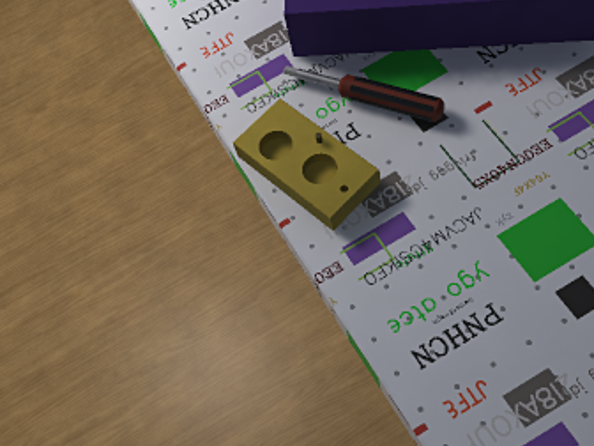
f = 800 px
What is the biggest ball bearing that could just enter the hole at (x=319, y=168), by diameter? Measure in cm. 2.4
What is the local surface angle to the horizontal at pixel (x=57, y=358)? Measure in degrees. 0
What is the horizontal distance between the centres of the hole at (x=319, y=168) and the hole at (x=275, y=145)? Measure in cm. 3.7
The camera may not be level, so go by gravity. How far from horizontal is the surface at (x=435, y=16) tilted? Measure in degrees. 90
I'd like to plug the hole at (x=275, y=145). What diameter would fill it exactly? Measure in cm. 2.4
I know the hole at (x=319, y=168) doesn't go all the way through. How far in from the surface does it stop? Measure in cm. 0.9
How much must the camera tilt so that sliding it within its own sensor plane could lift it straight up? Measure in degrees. 62
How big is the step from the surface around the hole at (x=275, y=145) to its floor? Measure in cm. 0.9
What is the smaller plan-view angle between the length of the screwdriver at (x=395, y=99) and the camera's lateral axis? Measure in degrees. 24
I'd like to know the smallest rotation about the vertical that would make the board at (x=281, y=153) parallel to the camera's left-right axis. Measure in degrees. 44
